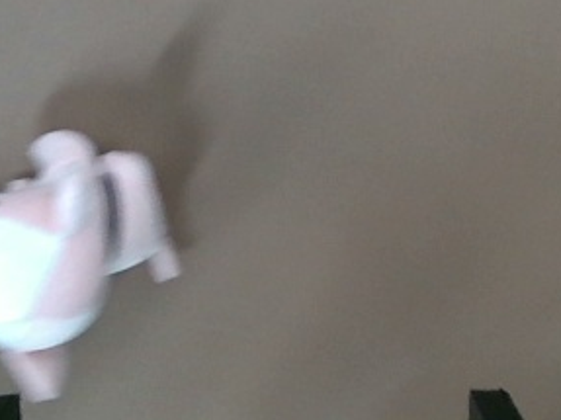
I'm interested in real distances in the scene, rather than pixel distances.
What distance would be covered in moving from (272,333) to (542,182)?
26.9cm

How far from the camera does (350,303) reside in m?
0.682

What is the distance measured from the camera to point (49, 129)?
1.929 feet

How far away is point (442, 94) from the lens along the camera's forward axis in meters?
0.593

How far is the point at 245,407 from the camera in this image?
0.730 metres

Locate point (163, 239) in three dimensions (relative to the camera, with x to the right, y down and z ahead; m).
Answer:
(-0.092, 0.022, 0.608)

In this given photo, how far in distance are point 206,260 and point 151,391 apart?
14.7 centimetres

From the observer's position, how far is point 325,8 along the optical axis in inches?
21.86

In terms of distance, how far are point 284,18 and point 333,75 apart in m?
0.059

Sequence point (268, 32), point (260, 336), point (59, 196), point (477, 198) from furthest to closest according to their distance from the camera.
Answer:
point (260, 336) → point (477, 198) → point (268, 32) → point (59, 196)

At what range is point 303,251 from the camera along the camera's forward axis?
0.654m

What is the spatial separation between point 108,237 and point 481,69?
311 mm

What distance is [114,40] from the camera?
0.558 meters

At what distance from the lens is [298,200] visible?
2.067ft

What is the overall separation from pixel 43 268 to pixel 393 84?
0.294 m

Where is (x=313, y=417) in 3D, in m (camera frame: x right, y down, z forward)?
(0.032, 0.194, 0.740)

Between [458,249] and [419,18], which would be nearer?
[419,18]

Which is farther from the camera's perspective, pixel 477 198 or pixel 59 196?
pixel 477 198

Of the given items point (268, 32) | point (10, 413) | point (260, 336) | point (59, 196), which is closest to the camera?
point (10, 413)

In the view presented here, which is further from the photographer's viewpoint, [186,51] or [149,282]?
[149,282]

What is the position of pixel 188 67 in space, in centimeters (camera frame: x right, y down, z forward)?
(-7.0, -10.9, 57.1)

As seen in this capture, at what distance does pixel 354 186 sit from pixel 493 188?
118mm

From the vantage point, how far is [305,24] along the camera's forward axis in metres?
0.560
